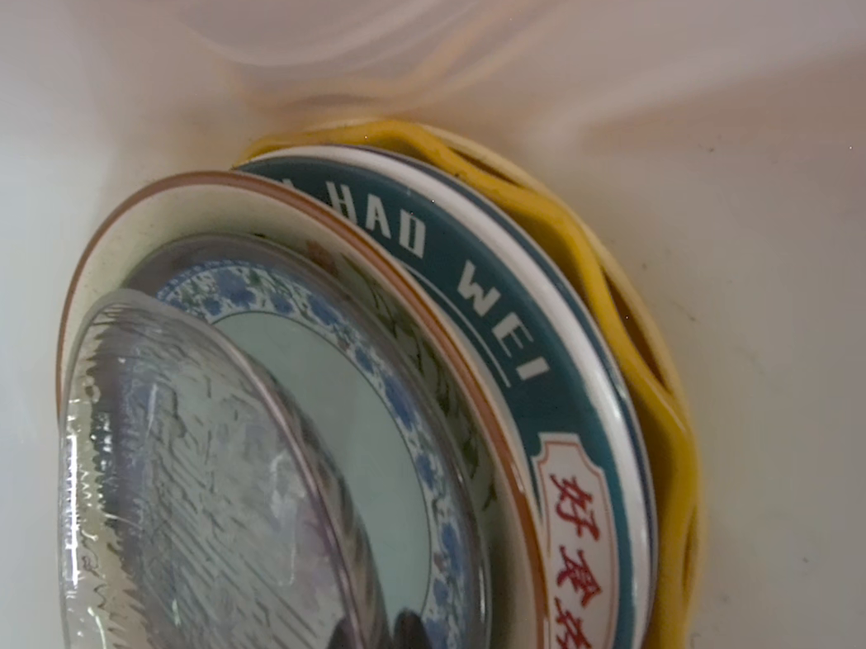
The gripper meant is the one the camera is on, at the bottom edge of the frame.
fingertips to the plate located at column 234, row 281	left 1.4 in, up 1.2 in and forward 3.0 in
